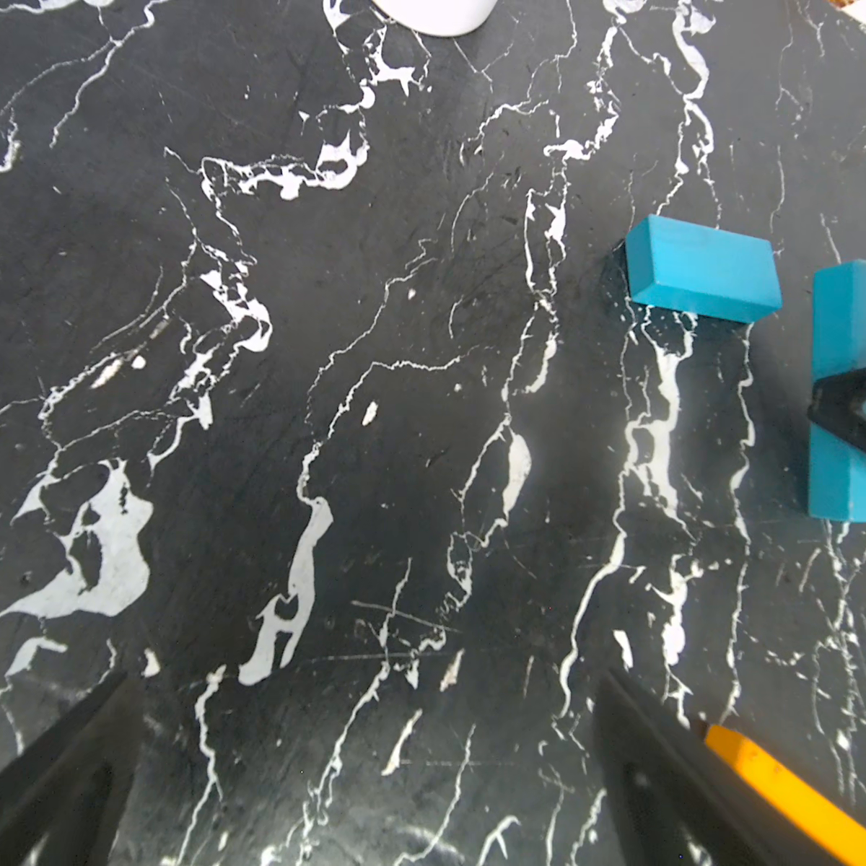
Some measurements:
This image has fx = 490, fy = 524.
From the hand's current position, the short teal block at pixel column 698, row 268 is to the right.
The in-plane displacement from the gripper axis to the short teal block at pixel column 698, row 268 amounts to 130 mm right and 52 mm up.
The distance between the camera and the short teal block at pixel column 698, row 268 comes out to 192 mm.
